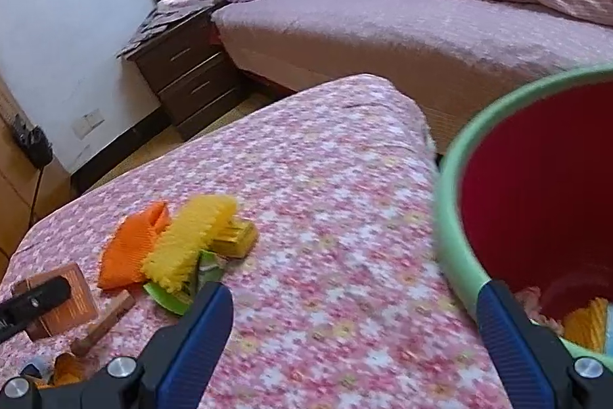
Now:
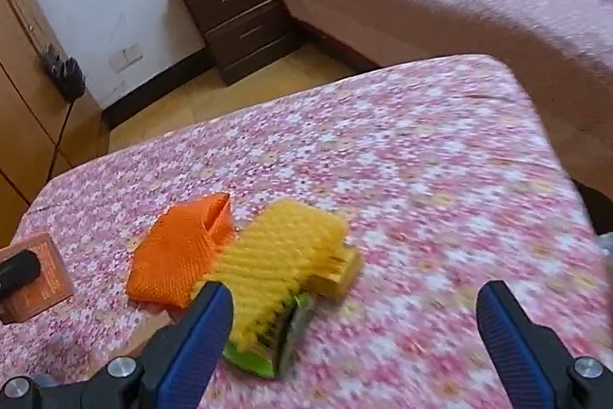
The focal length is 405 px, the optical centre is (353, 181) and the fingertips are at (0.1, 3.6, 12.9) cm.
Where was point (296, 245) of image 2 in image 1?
[205, 221]
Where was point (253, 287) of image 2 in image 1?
[177, 252]
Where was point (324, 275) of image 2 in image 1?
[225, 239]
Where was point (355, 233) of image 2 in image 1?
[254, 215]
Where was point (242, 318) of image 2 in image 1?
[168, 271]
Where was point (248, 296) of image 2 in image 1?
[173, 257]
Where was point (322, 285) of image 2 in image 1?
[226, 247]
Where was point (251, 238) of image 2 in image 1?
[178, 223]
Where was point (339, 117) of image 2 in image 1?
[250, 139]
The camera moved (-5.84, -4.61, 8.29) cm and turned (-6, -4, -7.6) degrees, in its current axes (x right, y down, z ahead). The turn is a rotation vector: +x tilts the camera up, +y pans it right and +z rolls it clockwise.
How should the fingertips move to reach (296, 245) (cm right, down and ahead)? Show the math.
Same point in image 1: (205, 221)
Lens distortion: small
With the camera's turn undone = (205, 221) rotated by (6, 4, 7.6) degrees = (235, 161)
Parallax in y = 161 - 245 = -84 px
Pixels from centre = 161 - 181 = -20 px
Depth = (focal length × move down - pixels from centre × move ahead) / parallax = (405 × (-4.61) - (-20) × 8.29) / (-84) = (-1867.05 - (-165.8)) / (-84) = -1701.25 / (-84) = 20.3 cm
Right of the camera = (x - centre x) × depth / focal length = (296 - 353) × 20.3 / 405 = -2.9 cm
Down from the camera = (y - centre y) × depth / focal length = (245 - 181) × 20.3 / 405 = 3.2 cm
Offset = (right, down, depth) - fingertips = (-2.9, 3.2, 20.3) - (0.1, 3.6, 12.9) = (-3.0, -0.4, 7.4) cm
Would the fingertips close on that exact spot? no
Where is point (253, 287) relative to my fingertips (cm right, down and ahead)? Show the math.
Same point in image 1: (177, 252)
Lens distortion: noticeable, but triangulation still works here
With the camera's turn undone = (177, 252) rotated by (6, 4, 7.6) degrees = (206, 187)
Parallax in y = 187 - 287 = -100 px
Pixels from centre = 187 - 181 = 6 px
Depth = (focal length × move down - pixels from centre × move ahead) / parallax = (405 × (-4.61) - 6 × 8.29) / (-100) = (-1867.05 - 49.74) / (-100) = -1916.79 / (-100) = 19.2 cm
Right of the camera ≈ -5.0 cm
Down from the camera ≈ 5.3 cm
Offset = (right, down, depth) - fingertips = (-5.0, 5.3, 19.2) - (0.1, 3.6, 12.9) = (-5.1, 1.7, 6.3) cm
Would the fingertips close on that exact spot? no
